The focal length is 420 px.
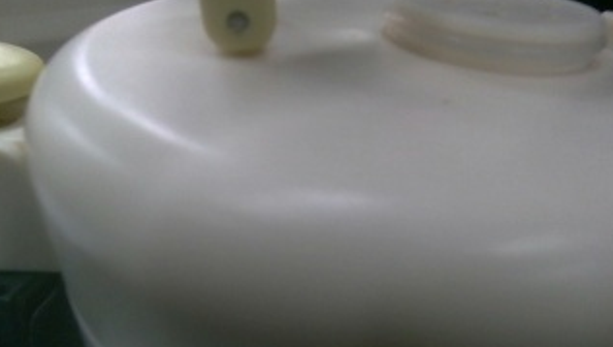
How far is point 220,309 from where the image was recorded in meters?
0.047

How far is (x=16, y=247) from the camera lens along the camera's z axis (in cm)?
6.6

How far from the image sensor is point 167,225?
48mm

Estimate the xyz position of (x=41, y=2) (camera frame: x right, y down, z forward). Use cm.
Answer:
(-72.9, -47.0, 112.1)

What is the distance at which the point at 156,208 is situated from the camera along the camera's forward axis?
4.8 cm

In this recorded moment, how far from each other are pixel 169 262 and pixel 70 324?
0.037m

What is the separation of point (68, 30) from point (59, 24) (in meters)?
0.029

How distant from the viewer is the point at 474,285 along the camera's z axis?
4.5 cm

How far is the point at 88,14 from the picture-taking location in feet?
3.937

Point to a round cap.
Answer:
(495, 26)

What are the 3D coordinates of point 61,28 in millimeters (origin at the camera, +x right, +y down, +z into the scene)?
(-707, -419, 1176)

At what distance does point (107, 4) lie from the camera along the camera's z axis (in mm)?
1218

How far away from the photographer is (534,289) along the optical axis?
4.5 centimetres

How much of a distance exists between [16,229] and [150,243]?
0.034 m

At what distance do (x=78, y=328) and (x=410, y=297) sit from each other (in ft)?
0.191
